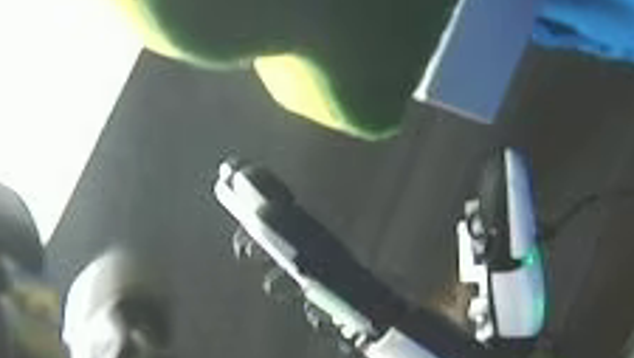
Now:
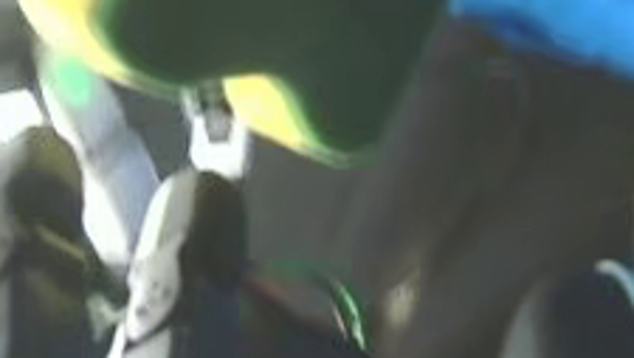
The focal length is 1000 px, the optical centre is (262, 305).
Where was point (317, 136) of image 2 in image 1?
[345, 117]
